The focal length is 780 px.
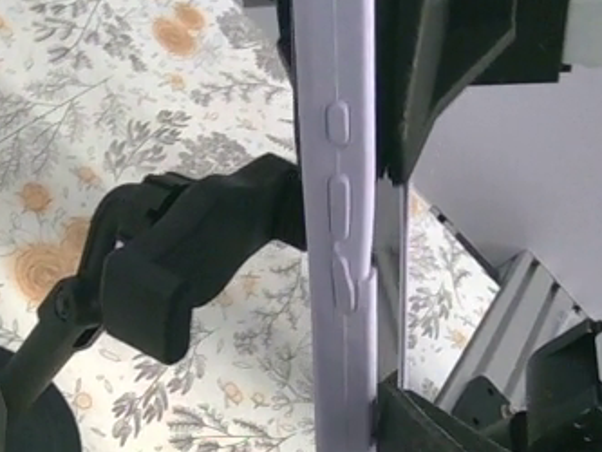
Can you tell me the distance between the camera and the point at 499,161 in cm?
77.2

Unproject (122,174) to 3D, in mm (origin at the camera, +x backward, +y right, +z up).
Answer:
(-513, -120, 34)

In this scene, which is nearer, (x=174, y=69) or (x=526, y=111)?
(x=174, y=69)

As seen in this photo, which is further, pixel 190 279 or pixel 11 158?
pixel 11 158

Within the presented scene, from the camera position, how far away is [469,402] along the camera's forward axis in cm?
58.7

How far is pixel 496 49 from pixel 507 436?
354mm

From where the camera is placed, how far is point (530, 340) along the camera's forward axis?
2.313ft

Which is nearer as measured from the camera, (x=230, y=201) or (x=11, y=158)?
(x=230, y=201)

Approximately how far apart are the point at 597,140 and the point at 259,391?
0.416 m

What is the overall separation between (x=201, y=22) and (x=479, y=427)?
39.9 centimetres

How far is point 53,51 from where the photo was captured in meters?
0.542

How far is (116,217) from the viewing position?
0.713 ft

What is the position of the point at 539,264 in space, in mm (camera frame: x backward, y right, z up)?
(-793, 231, -40)

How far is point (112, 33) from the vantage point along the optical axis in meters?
0.594

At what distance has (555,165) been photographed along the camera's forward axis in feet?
2.465

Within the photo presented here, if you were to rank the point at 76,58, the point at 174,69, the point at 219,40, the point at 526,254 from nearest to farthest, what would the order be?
the point at 76,58, the point at 174,69, the point at 219,40, the point at 526,254

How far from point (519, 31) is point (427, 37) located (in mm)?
142

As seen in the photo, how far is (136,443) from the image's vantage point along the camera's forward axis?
40.2 cm

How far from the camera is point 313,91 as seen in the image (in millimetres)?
125

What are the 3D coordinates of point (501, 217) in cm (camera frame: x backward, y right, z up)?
(-79.5, 19.4, 0.6)

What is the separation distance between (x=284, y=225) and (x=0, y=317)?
0.784ft

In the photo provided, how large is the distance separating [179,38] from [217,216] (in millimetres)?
471

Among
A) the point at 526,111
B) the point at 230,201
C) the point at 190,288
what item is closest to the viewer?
the point at 190,288
